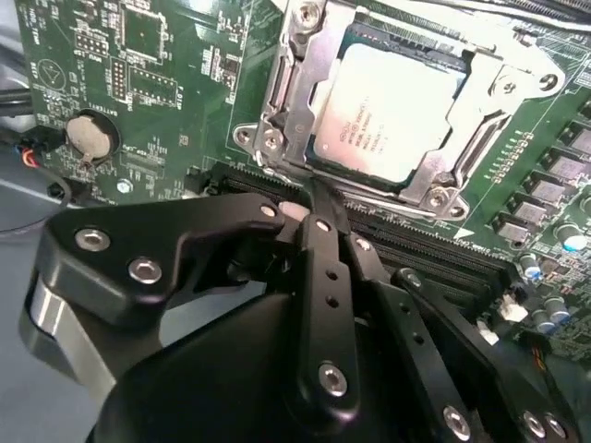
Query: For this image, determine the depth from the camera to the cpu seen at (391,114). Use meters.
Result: Roughly 0.129 meters.
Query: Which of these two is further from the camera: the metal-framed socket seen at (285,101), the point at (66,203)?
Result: The point at (66,203).
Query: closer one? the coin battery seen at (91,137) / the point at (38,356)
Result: The point at (38,356).
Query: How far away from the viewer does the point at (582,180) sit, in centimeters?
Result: Roughly 13.8 centimeters.
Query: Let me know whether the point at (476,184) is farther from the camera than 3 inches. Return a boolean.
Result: True
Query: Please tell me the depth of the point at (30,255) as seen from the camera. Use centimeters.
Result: Roughly 15.9 centimeters.
